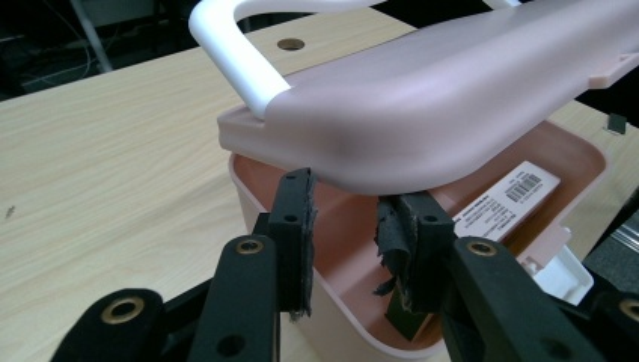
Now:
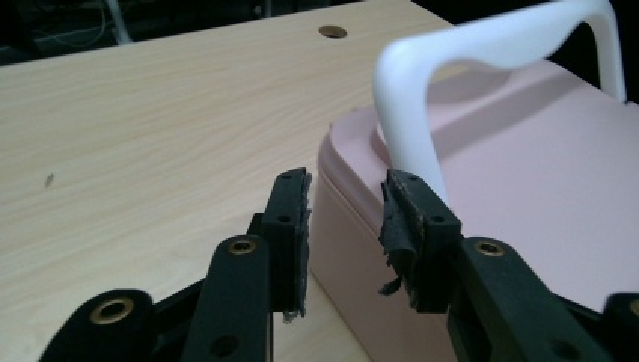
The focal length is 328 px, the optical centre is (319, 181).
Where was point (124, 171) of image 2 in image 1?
[83, 196]
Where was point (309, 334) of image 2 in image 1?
hidden
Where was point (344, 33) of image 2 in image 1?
[302, 45]
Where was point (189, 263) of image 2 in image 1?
[143, 275]
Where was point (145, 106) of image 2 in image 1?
[106, 133]
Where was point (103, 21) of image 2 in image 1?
[88, 59]
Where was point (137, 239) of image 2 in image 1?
[94, 258]
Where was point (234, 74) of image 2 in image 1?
[193, 95]
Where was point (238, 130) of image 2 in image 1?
[195, 147]
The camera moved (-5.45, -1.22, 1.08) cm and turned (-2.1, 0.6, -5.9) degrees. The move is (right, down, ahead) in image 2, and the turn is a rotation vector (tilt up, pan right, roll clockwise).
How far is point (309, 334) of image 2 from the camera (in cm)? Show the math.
In image 1: hidden, so can't triangulate
Depth ≈ 24.7 cm
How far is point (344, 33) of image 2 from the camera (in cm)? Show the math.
In image 1: (302, 45)
Lens distortion: small
With the camera's turn undone = (302, 45) rotated by (2.1, -0.6, 5.9) degrees = (313, 29)
Parallax in x = 313 − 344 = -31 px
Pixels from centre = 313 − 319 = -6 px
Depth = (focal length × move right − pixels from centre × move ahead) ÷ parallax = (328 × (-5.45) − (-6) × 1.08) ÷ (-31) = (-1787.6 − (-6.48)) ÷ (-31) = -1781.12 ÷ (-31) = 57.5 cm
